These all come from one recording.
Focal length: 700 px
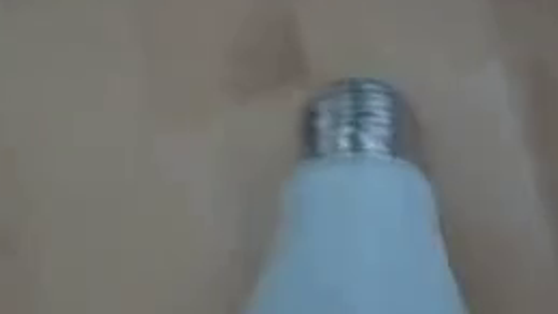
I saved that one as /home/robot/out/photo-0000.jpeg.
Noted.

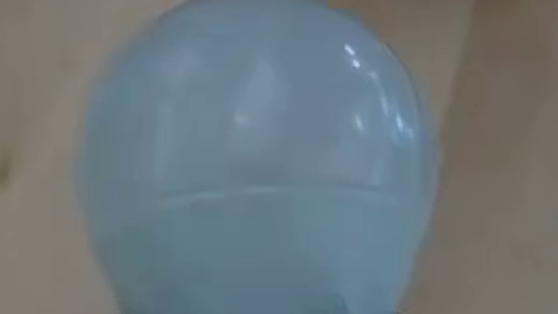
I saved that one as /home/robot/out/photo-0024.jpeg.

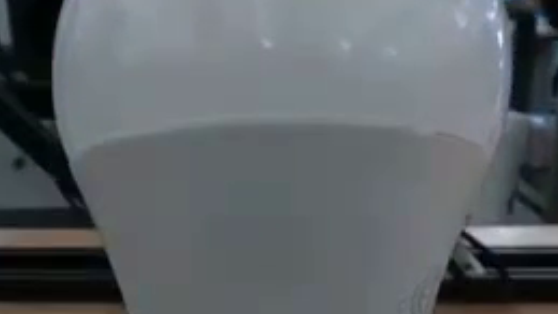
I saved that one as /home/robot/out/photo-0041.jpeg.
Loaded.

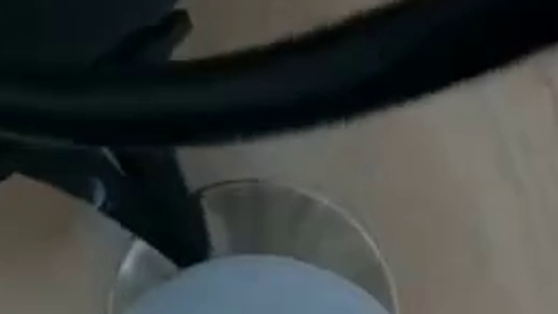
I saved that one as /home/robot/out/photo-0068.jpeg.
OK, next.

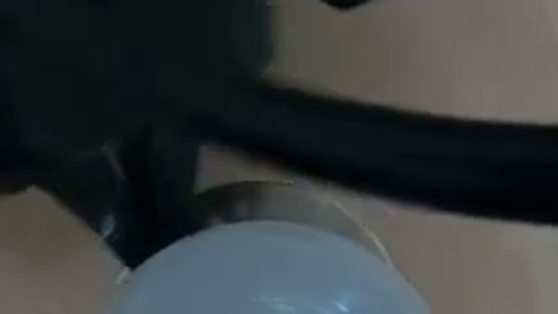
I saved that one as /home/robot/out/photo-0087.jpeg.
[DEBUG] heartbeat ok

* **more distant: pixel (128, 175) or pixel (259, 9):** Pixel (128, 175)
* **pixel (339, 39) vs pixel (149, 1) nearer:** Pixel (149, 1)
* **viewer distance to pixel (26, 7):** 96mm
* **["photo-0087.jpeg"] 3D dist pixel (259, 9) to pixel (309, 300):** 52mm
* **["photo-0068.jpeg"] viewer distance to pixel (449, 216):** 247mm
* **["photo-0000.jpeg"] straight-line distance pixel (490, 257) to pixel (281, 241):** 46mm
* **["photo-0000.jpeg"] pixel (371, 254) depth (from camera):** 153mm
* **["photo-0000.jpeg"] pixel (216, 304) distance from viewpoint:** 170mm
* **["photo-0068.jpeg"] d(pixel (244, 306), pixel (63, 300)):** 150mm
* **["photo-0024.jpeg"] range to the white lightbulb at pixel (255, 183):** 91mm
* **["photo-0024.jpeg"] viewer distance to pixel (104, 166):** 99mm
